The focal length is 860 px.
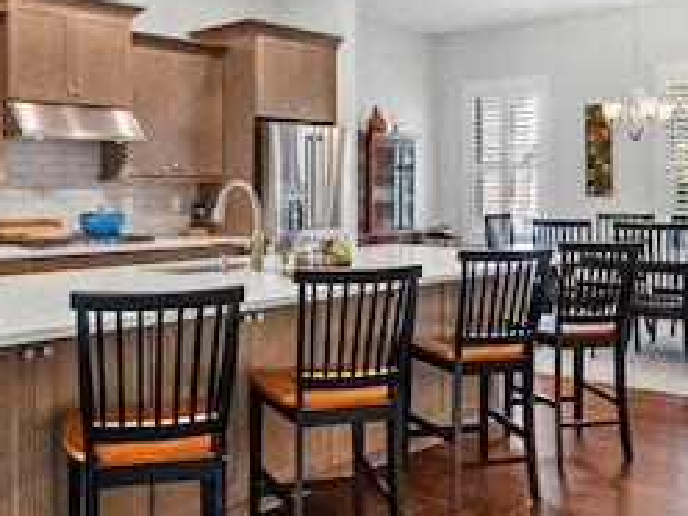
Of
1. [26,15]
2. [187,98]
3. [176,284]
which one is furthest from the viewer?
[187,98]

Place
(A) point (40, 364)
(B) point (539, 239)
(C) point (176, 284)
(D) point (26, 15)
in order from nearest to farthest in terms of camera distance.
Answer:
(A) point (40, 364), (C) point (176, 284), (D) point (26, 15), (B) point (539, 239)

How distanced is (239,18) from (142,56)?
4.48 feet

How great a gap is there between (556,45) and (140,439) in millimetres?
7581

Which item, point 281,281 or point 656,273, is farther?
point 656,273

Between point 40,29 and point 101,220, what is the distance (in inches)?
51.8

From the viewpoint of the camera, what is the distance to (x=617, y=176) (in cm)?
849

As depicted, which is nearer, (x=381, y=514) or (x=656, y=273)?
(x=381, y=514)

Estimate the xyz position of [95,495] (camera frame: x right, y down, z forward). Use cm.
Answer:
(-64, 60, 216)

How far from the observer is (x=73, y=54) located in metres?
5.29

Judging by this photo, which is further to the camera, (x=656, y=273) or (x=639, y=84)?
(x=639, y=84)

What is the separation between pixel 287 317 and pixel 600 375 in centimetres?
332

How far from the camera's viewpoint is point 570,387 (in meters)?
5.55

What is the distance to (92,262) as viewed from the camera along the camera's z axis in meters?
5.26

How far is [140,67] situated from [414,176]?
3.46m

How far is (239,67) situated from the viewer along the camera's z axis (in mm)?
6369

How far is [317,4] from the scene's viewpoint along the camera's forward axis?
23.3 feet

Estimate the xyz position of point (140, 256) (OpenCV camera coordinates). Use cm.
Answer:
(-135, -1, 552)

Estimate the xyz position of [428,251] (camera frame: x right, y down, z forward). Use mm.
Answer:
(431, -46, 4587)

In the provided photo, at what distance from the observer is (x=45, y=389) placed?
249 centimetres

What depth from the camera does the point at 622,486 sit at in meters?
3.85

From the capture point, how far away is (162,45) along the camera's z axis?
19.9 feet

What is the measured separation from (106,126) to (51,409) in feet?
10.9
